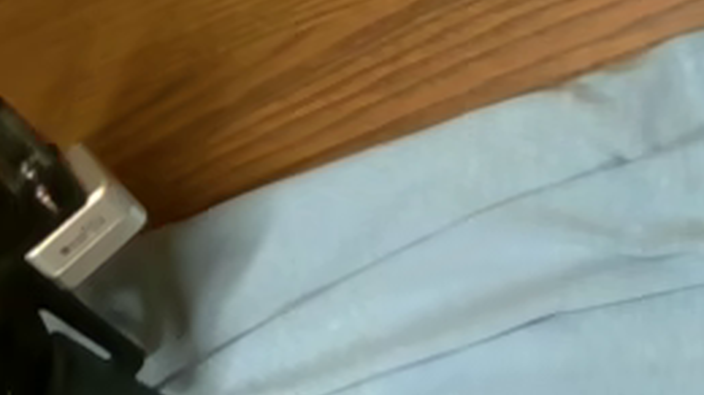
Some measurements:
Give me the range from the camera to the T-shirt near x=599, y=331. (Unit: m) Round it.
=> 0.33 m
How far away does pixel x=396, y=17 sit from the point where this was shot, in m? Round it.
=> 0.38 m
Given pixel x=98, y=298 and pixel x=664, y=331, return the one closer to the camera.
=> Pixel x=664, y=331
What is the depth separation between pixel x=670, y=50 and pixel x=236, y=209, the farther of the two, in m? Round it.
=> 0.09 m
